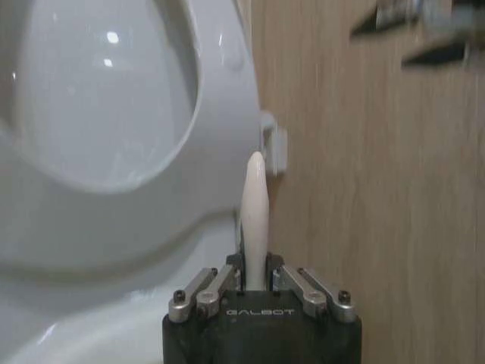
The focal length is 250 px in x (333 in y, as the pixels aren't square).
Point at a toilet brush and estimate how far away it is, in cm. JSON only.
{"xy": [254, 216], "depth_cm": 18.7}
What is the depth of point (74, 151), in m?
0.27
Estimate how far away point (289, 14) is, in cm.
68.9
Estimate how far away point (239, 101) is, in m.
0.31
